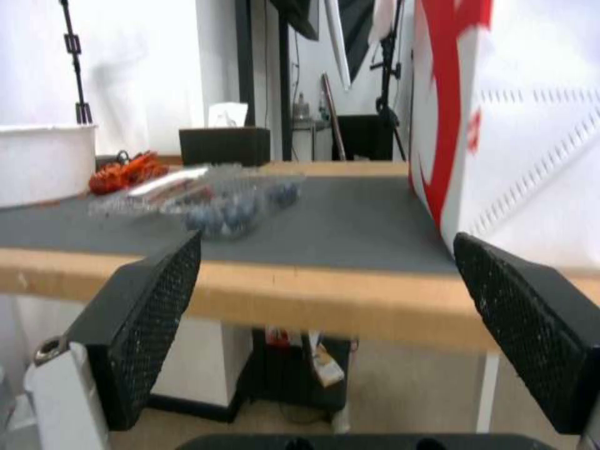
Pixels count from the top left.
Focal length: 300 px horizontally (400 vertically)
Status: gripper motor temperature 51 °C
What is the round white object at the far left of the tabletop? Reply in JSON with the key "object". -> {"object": "tub"}
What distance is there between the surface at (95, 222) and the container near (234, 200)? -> 19.8 centimeters.
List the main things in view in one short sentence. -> In view are a table with a grey surface, a white tub, a clear plastic container, a bright orange-red object, a black box, a large red and white object, stands and two black gripper fingers.
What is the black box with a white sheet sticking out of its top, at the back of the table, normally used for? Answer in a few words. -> Dispensing tissues
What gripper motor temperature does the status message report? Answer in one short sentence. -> The gripper motor temperature is 51 °C.
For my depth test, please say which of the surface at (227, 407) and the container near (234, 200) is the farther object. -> The surface at (227, 407).
